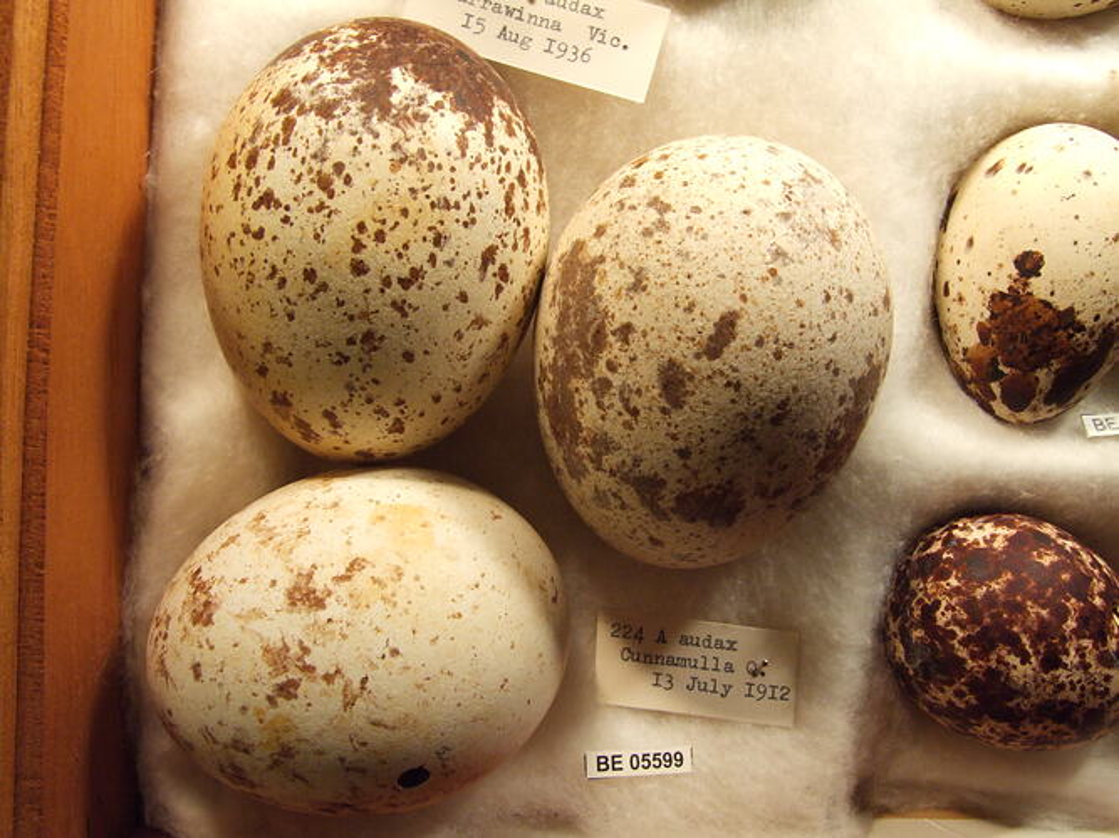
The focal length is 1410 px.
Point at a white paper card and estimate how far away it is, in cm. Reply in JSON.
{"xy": [697, 667], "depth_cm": 27.1}
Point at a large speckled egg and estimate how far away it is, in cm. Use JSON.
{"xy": [373, 237], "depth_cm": 22.5}
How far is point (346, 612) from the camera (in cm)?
22.3
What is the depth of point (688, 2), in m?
0.278
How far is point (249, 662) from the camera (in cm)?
22.3
